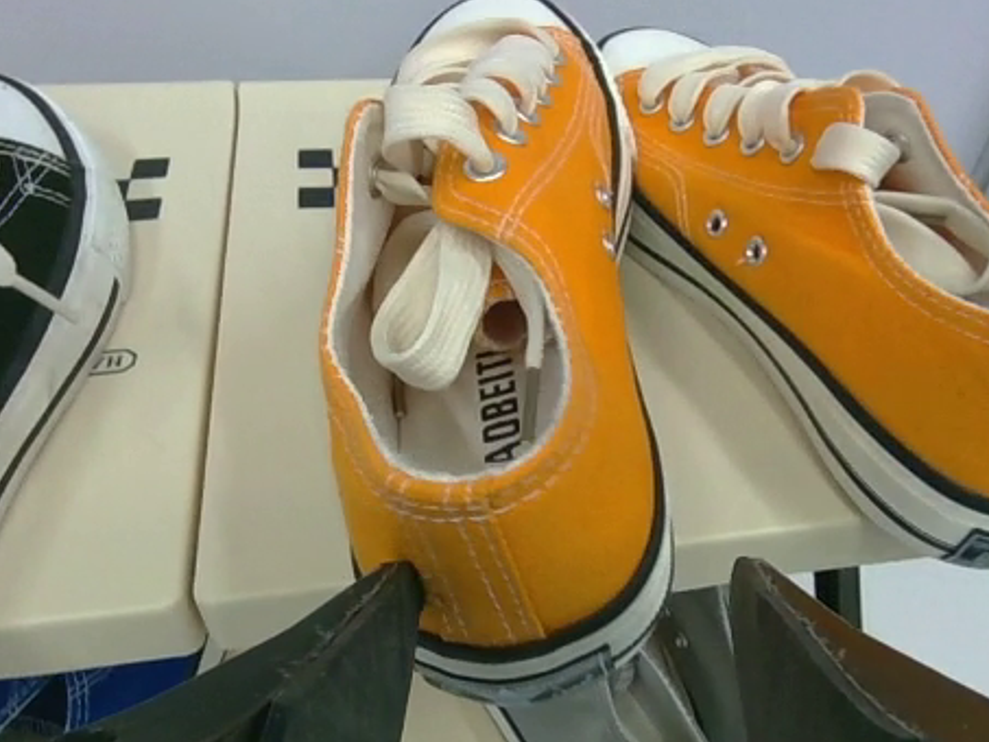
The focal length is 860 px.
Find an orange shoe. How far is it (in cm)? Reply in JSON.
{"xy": [974, 383], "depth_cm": 18.2}
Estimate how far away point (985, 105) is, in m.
0.712
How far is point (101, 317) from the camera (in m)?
0.242
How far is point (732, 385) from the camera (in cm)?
25.4
